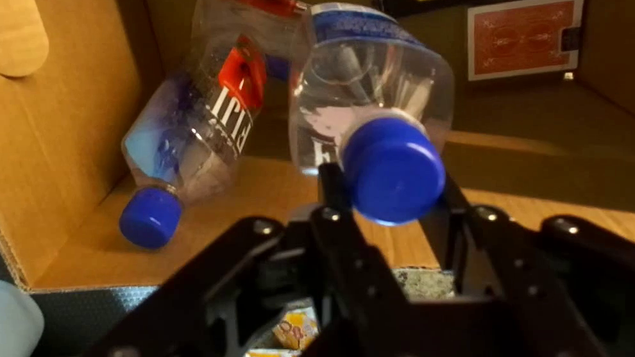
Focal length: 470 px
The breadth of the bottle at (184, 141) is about seven centimetres.
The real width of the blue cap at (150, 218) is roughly three centimetres.
